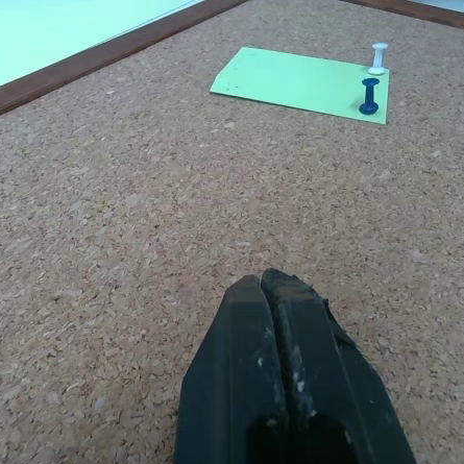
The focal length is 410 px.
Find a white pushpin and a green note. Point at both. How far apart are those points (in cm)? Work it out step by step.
White pushpin: pixel (376, 70), depth ≈ 18.5 cm
Green note: pixel (323, 86), depth ≈ 17.6 cm
Gap across the image ≈ 2.9 cm
Depth gap = 18.5 − 17.6 = 0.9 cm
Straight-line distance = √(gap across the image² + depth gap²) = √(2.9² + 0.9²) = 3.0 cm
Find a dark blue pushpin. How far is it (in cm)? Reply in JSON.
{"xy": [369, 106], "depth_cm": 16.2}
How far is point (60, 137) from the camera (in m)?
0.15
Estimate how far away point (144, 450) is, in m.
0.08
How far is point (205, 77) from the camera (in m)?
0.18
